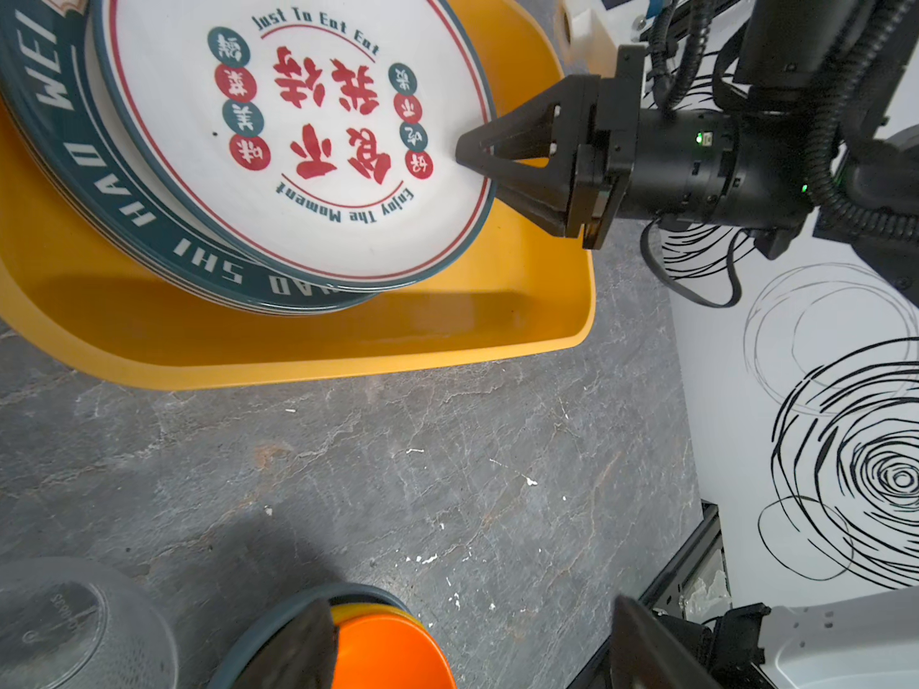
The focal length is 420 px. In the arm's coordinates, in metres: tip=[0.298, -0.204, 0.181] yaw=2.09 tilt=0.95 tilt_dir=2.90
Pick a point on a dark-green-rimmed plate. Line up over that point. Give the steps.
Dark-green-rimmed plate: at (77, 168)
Where the gripper would land: (238, 525)
Error right in the image ~ -0.077 m
Error up in the image ~ 0.136 m
Image right, in the arm's axes = (cos(yaw), sin(yaw)) = (cos(2.09), sin(2.09)) = (-0.496, 0.868)
Image up, in the arm's axes = (-sin(yaw), cos(yaw)) = (-0.868, -0.496)
Move = error right * image right + error up * image up = -0.077 * (-0.496, 0.868) + 0.136 * (-0.868, -0.496) = (-0.080, -0.134) m
Target = tip + move = (0.298, -0.204) + (-0.080, -0.134) = (0.218, -0.338) m
Length of the move = sqrt((-0.080)**2 + (-0.134)**2) = 0.156 m
Already lined up (within 0.02 m)? 0.156 >= 0.02, so no
